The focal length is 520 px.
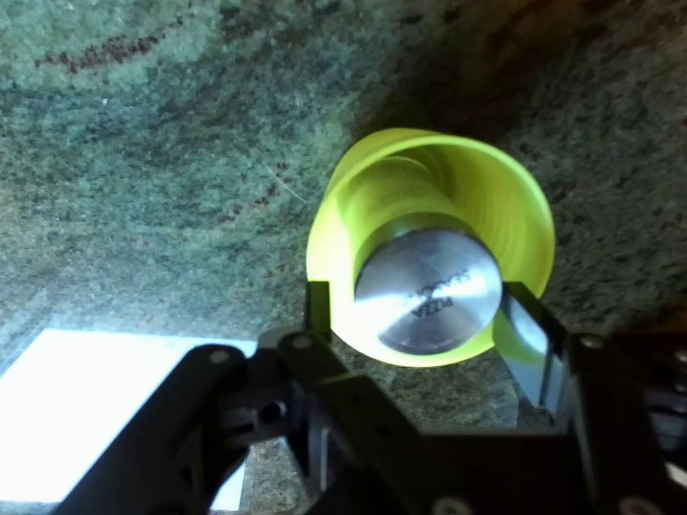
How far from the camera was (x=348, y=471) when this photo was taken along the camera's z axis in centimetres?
8.5

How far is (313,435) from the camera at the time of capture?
0.100 m

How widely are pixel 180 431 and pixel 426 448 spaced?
0.043m

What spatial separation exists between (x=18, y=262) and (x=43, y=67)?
0.305 feet

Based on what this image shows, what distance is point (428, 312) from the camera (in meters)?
0.157

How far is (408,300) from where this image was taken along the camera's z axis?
15.5 cm

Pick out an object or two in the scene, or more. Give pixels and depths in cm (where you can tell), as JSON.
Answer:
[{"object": "spice bottle", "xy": [429, 290], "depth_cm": 15.4}, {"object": "green cup", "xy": [518, 215]}]

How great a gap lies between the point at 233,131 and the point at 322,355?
0.139 metres

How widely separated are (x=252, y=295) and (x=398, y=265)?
12.4cm

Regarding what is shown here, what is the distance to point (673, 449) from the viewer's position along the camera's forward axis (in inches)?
4.72

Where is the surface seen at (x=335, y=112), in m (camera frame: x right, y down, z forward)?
(-0.003, -0.062, 0.226)

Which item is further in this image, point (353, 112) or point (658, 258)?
point (658, 258)

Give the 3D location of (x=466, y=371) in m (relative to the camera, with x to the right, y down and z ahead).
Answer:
(0.065, 0.061, 0.282)

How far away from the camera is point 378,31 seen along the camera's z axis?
0.704ft

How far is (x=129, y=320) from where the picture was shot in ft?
0.849

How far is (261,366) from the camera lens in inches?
4.74

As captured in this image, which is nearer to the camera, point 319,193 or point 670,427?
point 670,427

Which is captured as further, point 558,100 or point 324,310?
point 558,100
